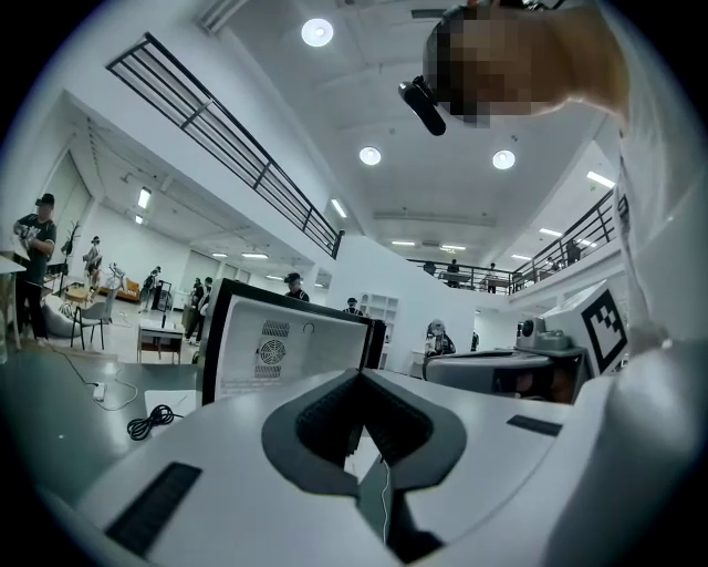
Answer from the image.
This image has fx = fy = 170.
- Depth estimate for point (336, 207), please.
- 4.89 m
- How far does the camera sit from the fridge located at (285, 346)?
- 0.52 m
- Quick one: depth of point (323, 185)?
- 4.06 m
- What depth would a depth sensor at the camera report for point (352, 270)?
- 4.44 m
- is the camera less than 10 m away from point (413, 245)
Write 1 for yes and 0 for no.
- 1
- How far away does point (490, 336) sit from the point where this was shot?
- 4.37 m
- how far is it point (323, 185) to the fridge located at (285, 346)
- 4.62 m
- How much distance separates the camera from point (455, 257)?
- 5.74 m
